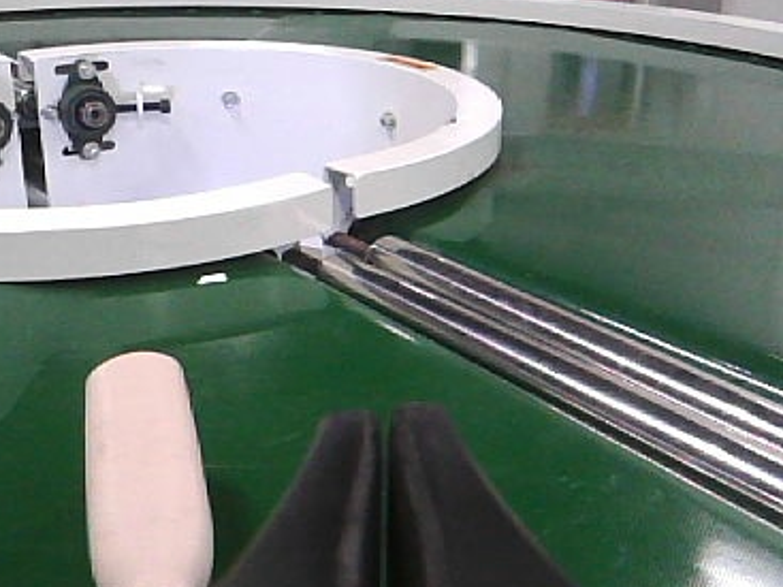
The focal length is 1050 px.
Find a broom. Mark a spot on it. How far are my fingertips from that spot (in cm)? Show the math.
Where the fingertips would meet: at (375, 485), depth ≈ 12.0 cm
Broom: at (146, 494), depth ≈ 33.2 cm
Forward = object depth - fingertip depth = 33.2 - 12.0 = 21.2 cm
Right of the fingertips ≈ -7.2 cm
Down from the fingertips ≈ 5.5 cm
Distance = √(forward² + right² + down²) = √(21.2² + (-7.2)² + 5.5²) = 23.1 cm
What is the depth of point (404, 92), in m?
1.057
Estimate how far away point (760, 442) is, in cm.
47.2
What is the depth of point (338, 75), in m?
1.127
